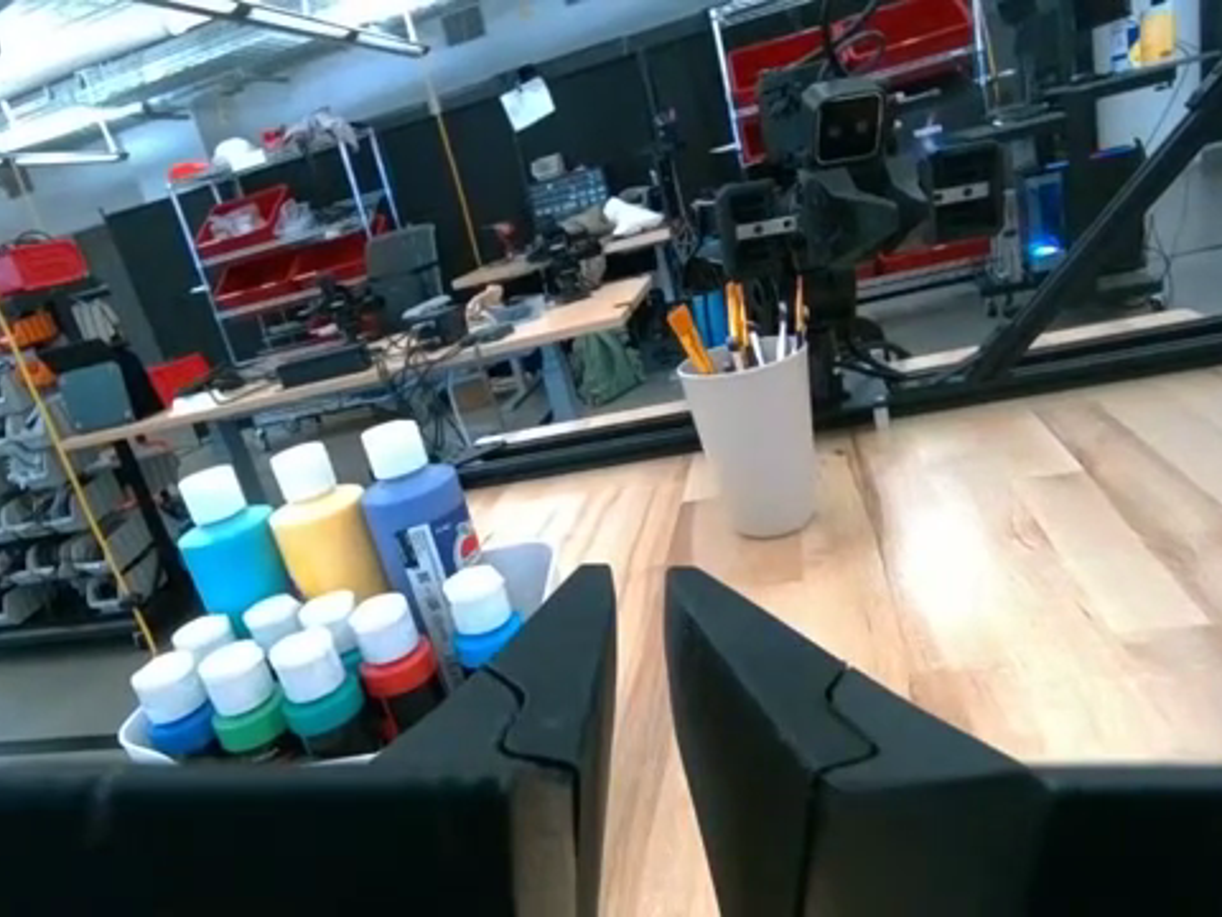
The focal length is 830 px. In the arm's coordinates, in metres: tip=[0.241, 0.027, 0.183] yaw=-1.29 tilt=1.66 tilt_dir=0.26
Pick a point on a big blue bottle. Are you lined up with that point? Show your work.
Big blue bottle: pixel (230, 548)
Where the gripper would land if lowered straight down: below the image
Error right in the image ≈ -0.195 m
Error up in the image ≈ 0.278 m
Image right, in the arm's axes = (cos(yaw), sin(yaw)) = (cos(-1.29), sin(-1.29)) = (0.277, -0.961)
Image up, in the arm's axes = (-sin(yaw), cos(yaw)) = (0.961, 0.277)
Move = error right × image right + error up × image up = -0.195 × (0.277, -0.961) + 0.278 × (0.961, 0.277) = (0.213, 0.264) m
Target = tip + move = (0.241, 0.027) + (0.213, 0.264) = (0.454, 0.291) m
Distance to move = √(0.213² + 0.264²) = 0.339 m
Lined up (within 0.02 m)? 0.339 ≥ 0.02, so no
